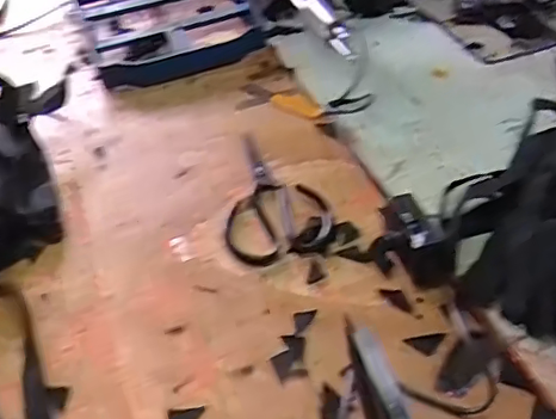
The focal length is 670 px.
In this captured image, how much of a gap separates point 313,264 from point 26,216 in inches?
10.98

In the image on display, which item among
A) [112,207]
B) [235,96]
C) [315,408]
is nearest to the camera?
[315,408]

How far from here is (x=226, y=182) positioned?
2.266 ft

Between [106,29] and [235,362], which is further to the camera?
[106,29]

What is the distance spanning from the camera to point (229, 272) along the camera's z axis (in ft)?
2.01

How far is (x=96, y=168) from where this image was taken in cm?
71.9

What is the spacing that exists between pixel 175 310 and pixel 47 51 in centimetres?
47.9

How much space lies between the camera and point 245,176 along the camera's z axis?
0.69 meters

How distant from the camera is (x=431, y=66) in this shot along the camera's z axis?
802mm

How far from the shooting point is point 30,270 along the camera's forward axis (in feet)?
2.05

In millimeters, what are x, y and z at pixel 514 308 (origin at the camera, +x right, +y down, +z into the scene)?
(189, 79, 537)

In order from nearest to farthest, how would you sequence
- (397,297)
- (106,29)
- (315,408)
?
(315,408)
(397,297)
(106,29)

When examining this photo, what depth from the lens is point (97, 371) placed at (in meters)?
0.55

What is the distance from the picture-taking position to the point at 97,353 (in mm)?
559

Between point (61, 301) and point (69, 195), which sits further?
point (69, 195)

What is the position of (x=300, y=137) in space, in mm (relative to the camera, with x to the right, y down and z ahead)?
(24, -77, 725)

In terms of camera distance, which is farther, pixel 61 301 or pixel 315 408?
pixel 61 301

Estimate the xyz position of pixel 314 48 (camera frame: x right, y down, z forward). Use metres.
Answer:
(0.044, -0.197, 0.819)

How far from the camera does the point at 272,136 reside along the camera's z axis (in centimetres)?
73.1

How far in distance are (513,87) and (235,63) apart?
1.083ft

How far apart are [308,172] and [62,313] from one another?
0.903ft

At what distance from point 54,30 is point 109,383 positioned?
57.4 cm

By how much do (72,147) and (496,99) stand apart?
471 millimetres
